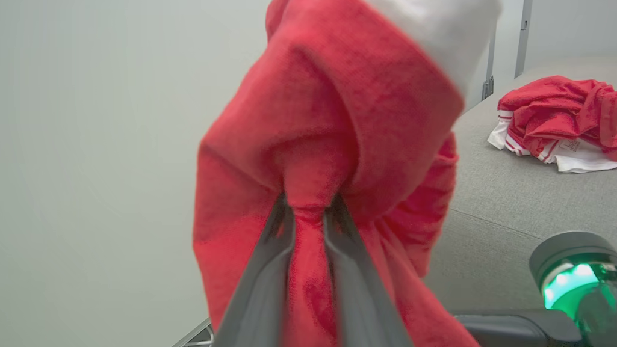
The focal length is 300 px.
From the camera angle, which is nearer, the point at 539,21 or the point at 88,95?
the point at 88,95

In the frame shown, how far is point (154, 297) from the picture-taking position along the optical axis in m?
0.581

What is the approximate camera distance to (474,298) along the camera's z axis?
17.02 inches

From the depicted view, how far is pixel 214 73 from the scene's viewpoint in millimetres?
552

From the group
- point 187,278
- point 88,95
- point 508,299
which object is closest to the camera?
point 508,299

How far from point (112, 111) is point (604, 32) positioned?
160.4cm

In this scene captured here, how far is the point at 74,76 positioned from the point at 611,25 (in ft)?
5.355

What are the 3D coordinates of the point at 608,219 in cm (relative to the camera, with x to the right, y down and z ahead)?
(36.6, 5.6, 33.3)

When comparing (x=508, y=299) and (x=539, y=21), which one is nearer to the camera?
(x=508, y=299)

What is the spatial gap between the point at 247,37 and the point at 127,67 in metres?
0.225

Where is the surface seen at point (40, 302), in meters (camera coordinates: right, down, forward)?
(-0.424, 0.204, 0.453)

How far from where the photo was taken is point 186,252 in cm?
60.3

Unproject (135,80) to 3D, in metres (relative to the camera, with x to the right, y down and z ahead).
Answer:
(-0.274, -0.149, 0.471)

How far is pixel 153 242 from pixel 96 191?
139 mm

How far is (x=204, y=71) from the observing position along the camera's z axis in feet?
1.768

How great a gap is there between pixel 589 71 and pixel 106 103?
1158 mm

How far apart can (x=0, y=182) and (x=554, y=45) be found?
5.805 ft

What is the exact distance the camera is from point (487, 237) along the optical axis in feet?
1.309

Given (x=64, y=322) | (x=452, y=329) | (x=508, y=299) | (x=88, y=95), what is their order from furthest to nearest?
1. (x=64, y=322)
2. (x=88, y=95)
3. (x=508, y=299)
4. (x=452, y=329)

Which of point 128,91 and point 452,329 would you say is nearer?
point 452,329

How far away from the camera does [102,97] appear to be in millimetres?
448

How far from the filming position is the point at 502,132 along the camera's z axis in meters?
0.498

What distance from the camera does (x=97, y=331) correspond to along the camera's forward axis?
0.521 m
